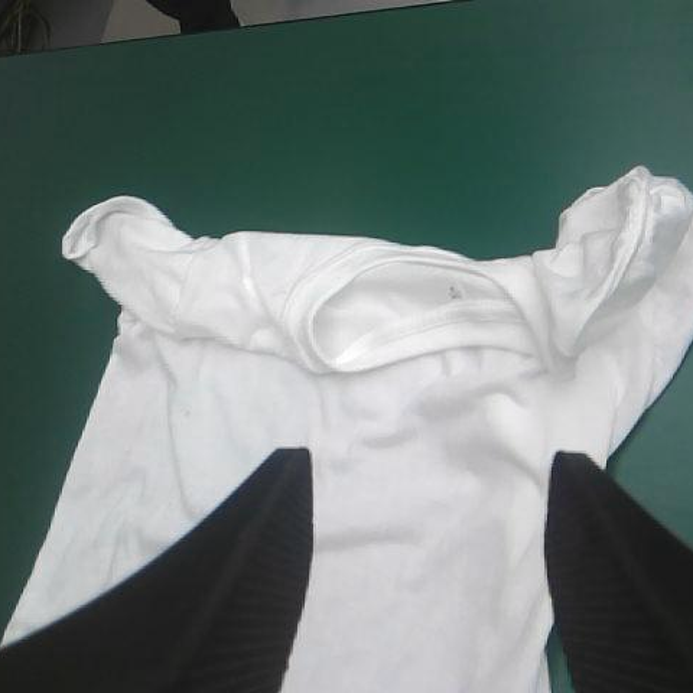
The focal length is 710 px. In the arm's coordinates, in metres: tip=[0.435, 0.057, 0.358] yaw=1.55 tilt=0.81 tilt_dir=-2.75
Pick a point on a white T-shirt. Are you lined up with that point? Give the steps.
White T-shirt: pixel (433, 374)
Spot straight below the gripper: (631, 560)
Offset right in the image ≈ -0.098 m
Offset up in the image ≈ 0.098 m
Image right, in the arm's axes = (cos(yaw), sin(yaw)) = (cos(1.55), sin(1.55)) = (0.021, 1.000)
Image up, in the arm's axes = (-sin(yaw), cos(yaw)) = (-1.000, 0.021)
Move = offset right × image right + offset up × image up = -0.098 × (0.021, 1.000) + 0.098 × (-1.000, 0.021) = (-0.100, -0.096) m
Goal = tip + move = (0.435, 0.057) + (-0.100, -0.096) = (0.335, -0.039) m
Length of the move = √((-0.100)² + (-0.096)²) = 0.139 m
Lined up (within 0.02 m)? 0.139 ≥ 0.02, so no
